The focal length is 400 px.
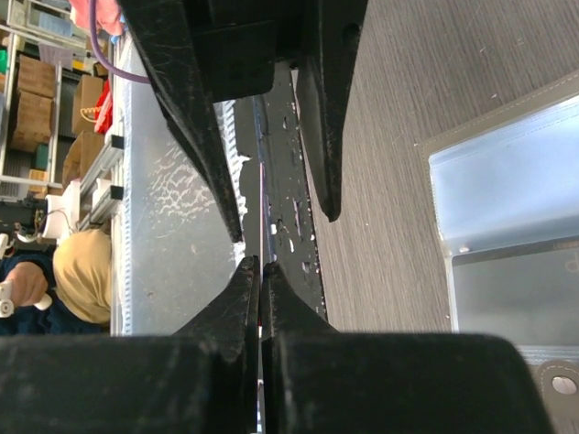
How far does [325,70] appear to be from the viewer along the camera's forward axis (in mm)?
157

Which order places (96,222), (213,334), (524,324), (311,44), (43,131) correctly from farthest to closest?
(43,131) → (96,222) → (524,324) → (311,44) → (213,334)

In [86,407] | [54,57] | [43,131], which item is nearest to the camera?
[86,407]

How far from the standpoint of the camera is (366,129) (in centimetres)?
33.2

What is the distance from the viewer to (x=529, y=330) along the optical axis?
212 millimetres

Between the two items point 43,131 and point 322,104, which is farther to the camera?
point 43,131

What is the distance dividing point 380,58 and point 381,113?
48 millimetres

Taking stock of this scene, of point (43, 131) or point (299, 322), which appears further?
point (43, 131)

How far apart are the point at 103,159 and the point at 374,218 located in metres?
0.729

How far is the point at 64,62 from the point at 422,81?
461.3cm

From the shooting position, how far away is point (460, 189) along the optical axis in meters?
0.252

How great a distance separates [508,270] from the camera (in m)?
0.226

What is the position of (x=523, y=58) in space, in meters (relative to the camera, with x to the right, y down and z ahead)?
(0.141, -0.096, 0.246)

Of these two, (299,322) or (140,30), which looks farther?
(140,30)

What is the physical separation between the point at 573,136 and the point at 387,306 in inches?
6.18

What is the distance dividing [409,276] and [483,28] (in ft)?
0.568

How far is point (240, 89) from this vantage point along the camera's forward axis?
20.1 centimetres

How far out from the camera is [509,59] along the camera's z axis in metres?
0.252

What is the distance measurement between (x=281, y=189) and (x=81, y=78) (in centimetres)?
409.0

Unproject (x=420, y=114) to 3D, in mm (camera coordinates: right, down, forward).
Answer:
(95, -75, 296)

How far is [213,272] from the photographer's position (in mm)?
487

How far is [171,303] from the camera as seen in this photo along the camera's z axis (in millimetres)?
565

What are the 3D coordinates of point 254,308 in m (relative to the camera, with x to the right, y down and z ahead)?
(-0.009, 0.022, 0.097)
